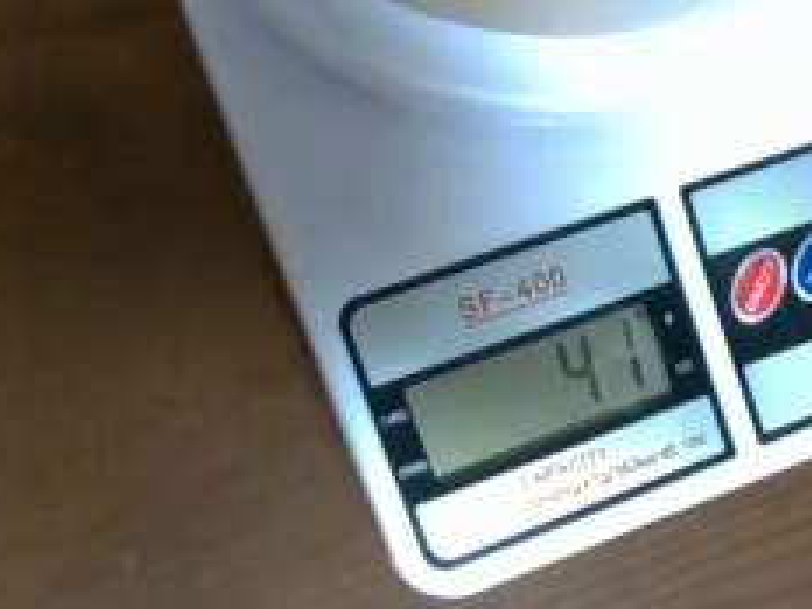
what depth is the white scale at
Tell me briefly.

Roughly 22.8 centimetres from the viewpoint.

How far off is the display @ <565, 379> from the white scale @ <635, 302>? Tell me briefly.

It comes to 2.1 centimetres.

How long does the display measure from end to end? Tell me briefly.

Roughly 5.1 centimetres at its longest.

